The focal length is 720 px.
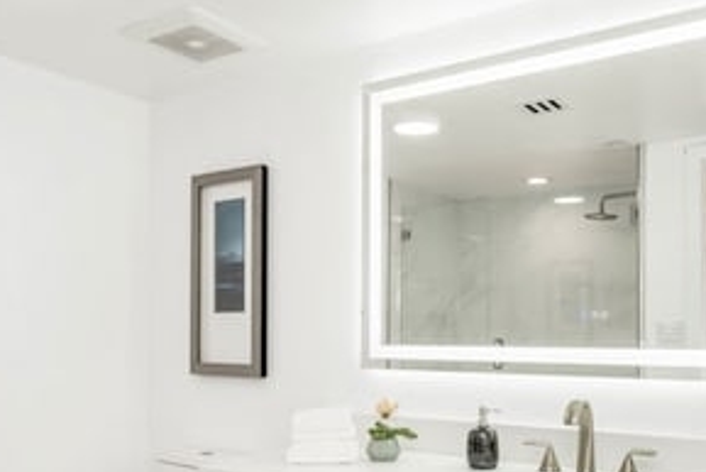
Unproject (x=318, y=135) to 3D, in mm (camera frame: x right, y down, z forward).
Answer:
(-113, -341, 2669)

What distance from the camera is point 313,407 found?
2546 millimetres

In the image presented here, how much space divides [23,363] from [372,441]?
1.36m

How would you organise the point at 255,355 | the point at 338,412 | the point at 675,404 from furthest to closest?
the point at 255,355 → the point at 338,412 → the point at 675,404

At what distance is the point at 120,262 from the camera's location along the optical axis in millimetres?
3064

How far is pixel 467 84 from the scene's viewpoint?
2.37 m

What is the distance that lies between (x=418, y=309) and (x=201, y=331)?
96 centimetres

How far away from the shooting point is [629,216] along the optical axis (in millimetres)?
2004

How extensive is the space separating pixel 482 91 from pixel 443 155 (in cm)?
23

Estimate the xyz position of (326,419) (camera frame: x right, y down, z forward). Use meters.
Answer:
(-0.08, 0.57, 2.17)

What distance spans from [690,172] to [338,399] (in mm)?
1327

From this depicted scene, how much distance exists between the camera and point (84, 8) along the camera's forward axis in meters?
2.37

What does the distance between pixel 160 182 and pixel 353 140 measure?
1006mm

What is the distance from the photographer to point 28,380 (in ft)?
8.80

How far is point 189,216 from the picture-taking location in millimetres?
3030

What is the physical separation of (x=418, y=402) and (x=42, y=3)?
1.66 metres

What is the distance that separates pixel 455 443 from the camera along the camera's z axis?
217cm

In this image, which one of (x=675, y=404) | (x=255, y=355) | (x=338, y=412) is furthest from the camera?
(x=255, y=355)

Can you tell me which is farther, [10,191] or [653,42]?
[10,191]

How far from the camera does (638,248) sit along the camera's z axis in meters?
1.97

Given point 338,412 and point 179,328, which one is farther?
point 179,328

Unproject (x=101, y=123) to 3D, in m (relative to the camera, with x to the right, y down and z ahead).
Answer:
(-0.99, -0.43, 3.06)
